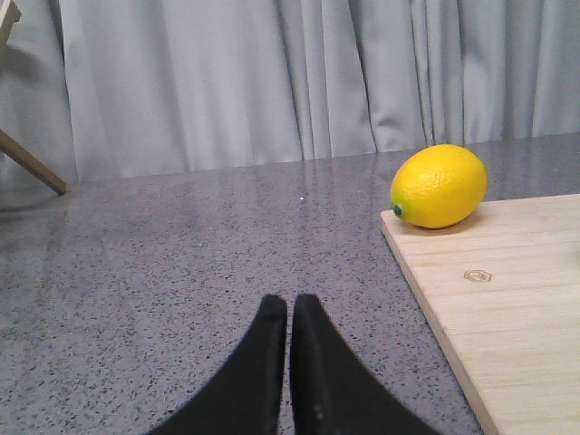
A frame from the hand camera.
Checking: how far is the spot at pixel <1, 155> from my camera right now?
727 millimeters.
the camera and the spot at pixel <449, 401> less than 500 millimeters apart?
Yes.
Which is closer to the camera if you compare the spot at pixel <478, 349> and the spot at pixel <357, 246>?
The spot at pixel <478, 349>.
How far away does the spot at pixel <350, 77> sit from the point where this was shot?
702 millimeters.
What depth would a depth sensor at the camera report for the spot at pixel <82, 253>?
458 millimeters.
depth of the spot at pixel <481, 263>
317 millimeters.
